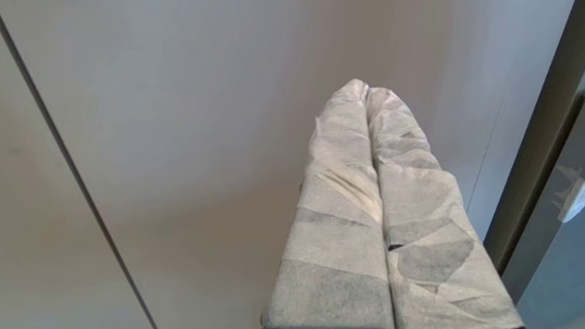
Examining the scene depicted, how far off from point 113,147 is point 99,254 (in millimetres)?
127

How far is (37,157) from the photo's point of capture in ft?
1.245

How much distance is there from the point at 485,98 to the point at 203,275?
1.246 ft

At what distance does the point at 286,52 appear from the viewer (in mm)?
409

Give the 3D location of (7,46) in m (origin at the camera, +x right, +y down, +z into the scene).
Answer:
(-0.175, -0.073, 0.316)

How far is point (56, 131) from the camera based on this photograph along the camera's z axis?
1.219ft

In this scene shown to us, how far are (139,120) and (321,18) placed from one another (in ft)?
0.536

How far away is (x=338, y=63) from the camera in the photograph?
0.441m

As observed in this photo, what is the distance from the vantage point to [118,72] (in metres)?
0.359

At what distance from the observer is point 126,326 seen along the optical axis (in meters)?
0.580

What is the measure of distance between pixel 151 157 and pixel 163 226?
0.090 m

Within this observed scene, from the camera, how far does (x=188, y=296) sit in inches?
23.28

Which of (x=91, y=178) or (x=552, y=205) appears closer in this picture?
(x=91, y=178)

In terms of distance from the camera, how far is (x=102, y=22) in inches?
13.01

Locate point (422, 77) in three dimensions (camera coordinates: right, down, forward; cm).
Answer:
(13.2, -8.8, 50.5)

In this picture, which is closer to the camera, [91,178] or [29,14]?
[29,14]

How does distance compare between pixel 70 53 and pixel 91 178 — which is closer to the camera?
pixel 70 53

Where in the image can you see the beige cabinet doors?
(174, 102)
